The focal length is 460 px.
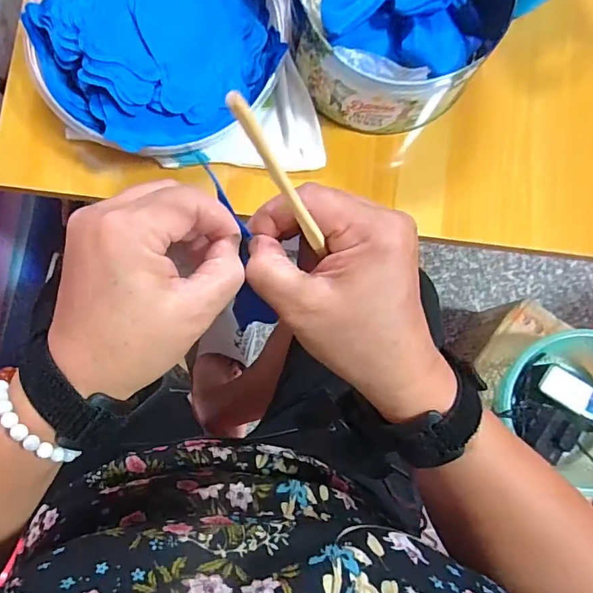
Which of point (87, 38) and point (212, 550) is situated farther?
point (87, 38)

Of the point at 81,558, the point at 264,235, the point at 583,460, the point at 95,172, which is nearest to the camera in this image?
the point at 81,558

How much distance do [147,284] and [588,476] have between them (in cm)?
80.5

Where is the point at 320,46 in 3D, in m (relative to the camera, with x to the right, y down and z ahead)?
(0.013, -0.205, 0.419)

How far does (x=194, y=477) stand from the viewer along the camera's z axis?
0.32m

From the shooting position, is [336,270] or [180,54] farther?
[180,54]

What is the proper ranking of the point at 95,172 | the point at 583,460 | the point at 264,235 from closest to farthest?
1. the point at 264,235
2. the point at 95,172
3. the point at 583,460

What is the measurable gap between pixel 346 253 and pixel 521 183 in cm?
33.5

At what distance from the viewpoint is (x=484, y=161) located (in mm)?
491

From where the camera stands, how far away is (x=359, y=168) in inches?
18.60

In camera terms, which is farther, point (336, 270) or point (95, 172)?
point (95, 172)

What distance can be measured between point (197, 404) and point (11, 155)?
0.45m

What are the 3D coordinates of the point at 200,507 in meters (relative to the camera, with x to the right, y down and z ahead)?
(-0.064, 0.139, 0.278)

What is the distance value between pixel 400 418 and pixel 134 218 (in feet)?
0.56

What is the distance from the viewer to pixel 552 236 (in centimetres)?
48.7

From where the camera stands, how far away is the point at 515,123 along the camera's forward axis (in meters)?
0.51

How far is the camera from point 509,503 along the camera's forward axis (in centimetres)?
26.4

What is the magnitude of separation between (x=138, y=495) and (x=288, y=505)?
0.11 meters

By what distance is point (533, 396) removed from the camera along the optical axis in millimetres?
755

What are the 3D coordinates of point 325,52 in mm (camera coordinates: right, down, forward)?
(17, -200, 418)

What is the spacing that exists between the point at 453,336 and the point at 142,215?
2.810 ft

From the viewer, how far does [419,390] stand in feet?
0.81

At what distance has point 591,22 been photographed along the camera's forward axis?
53.8 cm
